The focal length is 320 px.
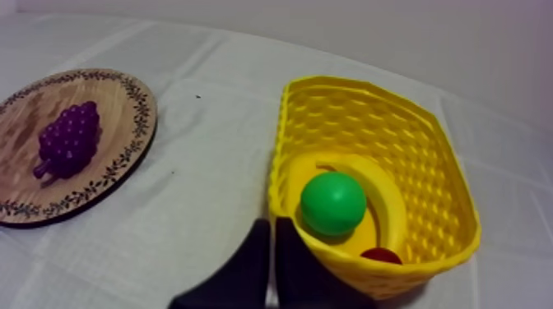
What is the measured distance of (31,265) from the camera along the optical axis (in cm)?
22.4

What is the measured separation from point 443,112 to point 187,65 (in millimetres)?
473

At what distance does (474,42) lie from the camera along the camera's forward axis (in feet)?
1.81

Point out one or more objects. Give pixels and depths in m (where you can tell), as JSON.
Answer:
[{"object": "small red fruit", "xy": [380, 255]}, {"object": "banana", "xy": [384, 197], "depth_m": 0.331}, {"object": "round green fruit", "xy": [332, 203], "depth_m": 0.285}]

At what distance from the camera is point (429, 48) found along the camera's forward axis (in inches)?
22.95

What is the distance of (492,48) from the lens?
0.55 meters

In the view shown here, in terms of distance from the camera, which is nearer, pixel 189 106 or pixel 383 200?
pixel 383 200

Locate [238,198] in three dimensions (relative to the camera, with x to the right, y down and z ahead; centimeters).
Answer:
(-5.0, 4.5, 33.5)

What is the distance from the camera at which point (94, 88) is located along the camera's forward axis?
0.42 m

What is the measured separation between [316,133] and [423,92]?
1.101 ft

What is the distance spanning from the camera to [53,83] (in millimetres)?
415

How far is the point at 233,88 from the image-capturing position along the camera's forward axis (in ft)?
1.57

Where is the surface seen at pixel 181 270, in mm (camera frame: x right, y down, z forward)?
(-94, 104, 264)

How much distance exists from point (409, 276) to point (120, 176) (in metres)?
0.29

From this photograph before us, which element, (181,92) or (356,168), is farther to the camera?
(181,92)

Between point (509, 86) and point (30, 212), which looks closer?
point (30, 212)

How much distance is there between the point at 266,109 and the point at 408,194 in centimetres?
22.9

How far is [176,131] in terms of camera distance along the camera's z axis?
0.39 metres
